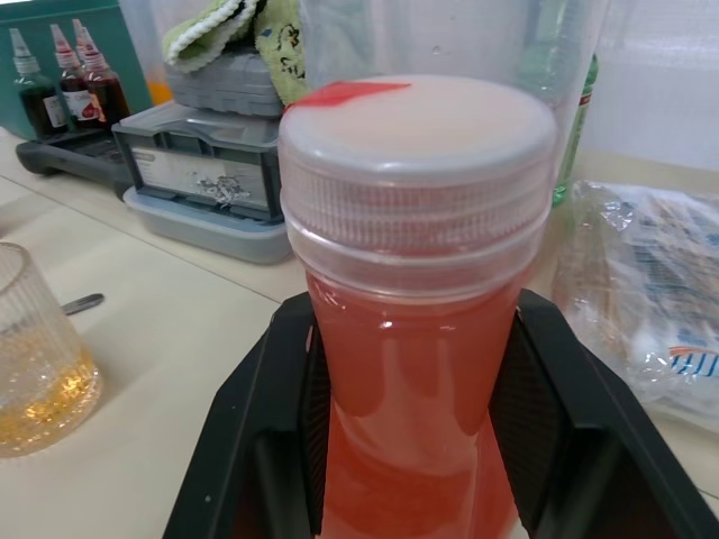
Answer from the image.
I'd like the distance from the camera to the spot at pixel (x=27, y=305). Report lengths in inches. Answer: 8.1 in
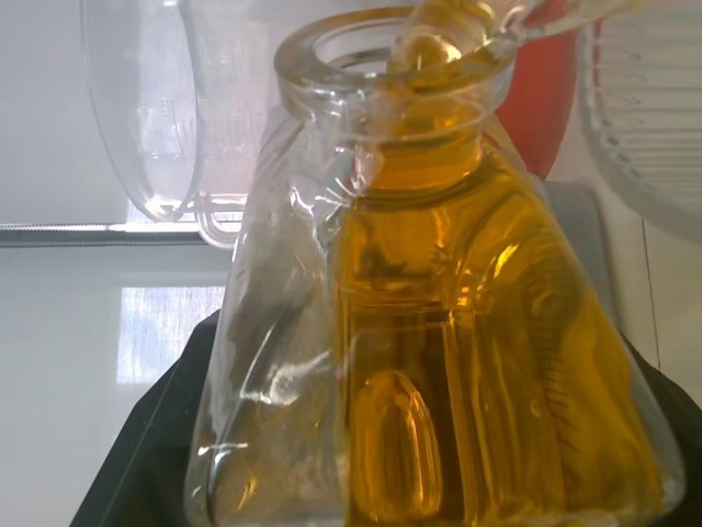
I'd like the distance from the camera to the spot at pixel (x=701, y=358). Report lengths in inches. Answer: 6.2 in
